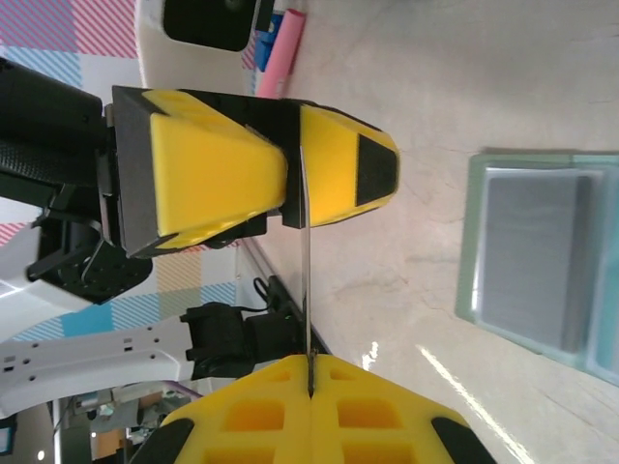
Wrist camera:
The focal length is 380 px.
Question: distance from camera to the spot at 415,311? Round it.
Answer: 30 centimeters

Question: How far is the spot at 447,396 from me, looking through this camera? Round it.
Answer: 27 centimeters

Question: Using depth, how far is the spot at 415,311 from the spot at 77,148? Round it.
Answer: 25 centimeters

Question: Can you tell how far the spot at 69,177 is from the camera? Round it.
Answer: 20 centimeters

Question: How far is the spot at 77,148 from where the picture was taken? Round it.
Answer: 20 centimeters

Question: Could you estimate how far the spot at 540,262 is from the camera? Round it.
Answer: 19 centimeters

